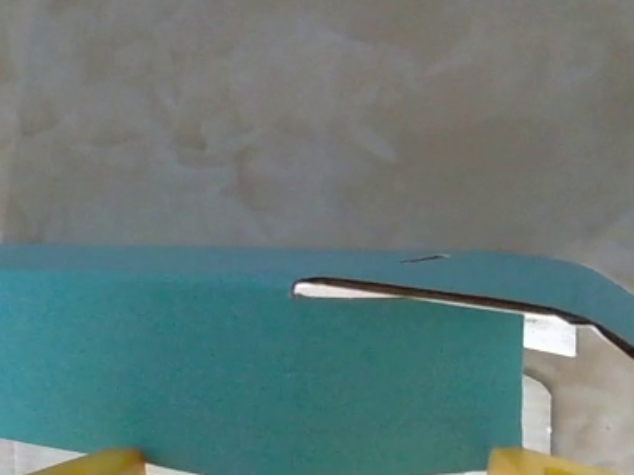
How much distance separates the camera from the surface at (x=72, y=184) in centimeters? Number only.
25.9
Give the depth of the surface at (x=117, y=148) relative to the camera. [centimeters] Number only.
24.9
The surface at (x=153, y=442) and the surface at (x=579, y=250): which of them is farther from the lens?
surface at (x=579, y=250)
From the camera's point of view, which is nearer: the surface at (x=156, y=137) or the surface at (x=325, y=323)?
surface at (x=325, y=323)
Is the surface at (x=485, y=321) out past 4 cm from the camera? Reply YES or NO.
YES
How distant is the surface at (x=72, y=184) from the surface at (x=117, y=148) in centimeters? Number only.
2.7
